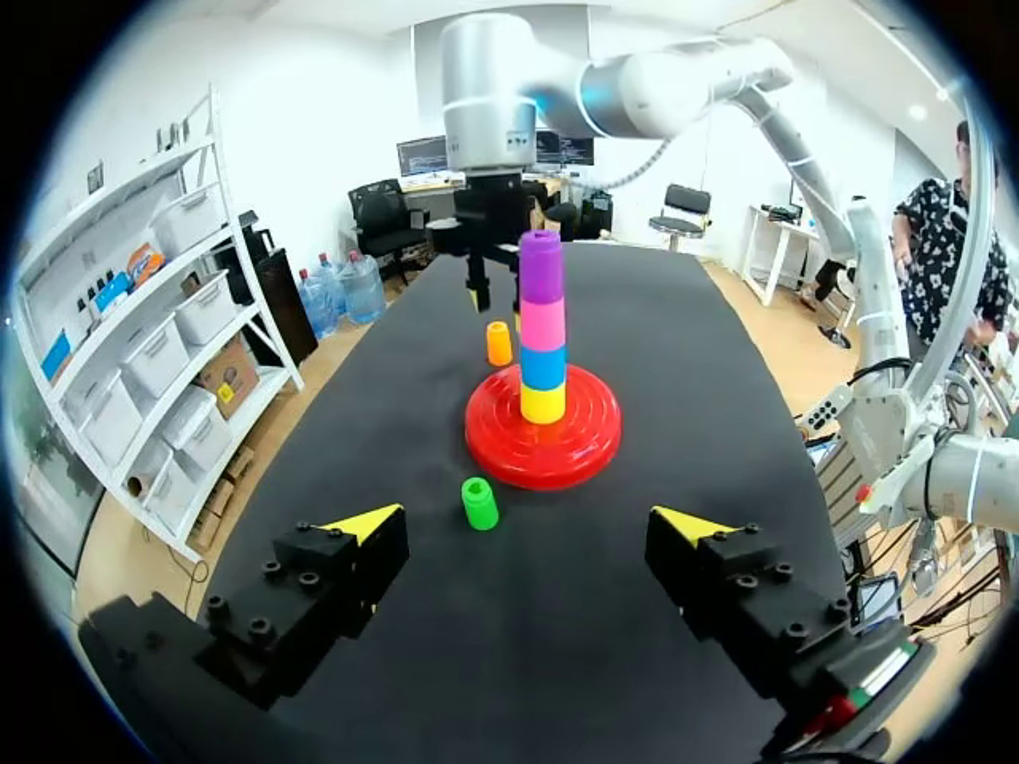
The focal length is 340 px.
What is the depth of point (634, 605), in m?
0.223
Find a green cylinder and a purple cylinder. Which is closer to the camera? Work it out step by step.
Green cylinder: at (475, 492), depth ≈ 26.7 cm
Purple cylinder: at (538, 245), depth ≈ 23.5 cm
Depths: 23.5 < 26.7
Answer: purple cylinder
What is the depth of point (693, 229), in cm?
184.3
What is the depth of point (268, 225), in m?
1.446
